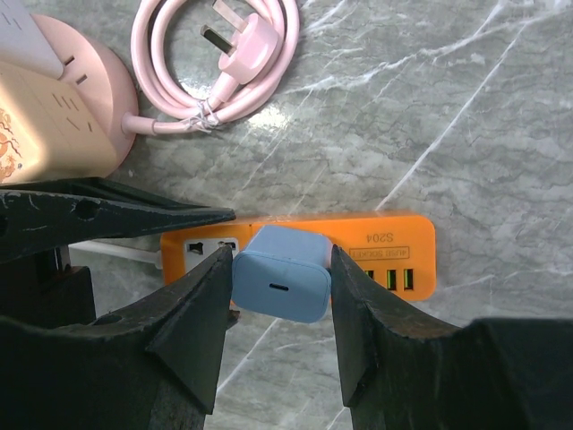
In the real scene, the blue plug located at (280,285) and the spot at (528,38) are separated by 20.5 centimeters, point to point.
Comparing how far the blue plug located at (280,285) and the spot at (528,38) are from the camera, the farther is the spot at (528,38).
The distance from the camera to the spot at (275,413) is 24.8 centimeters.
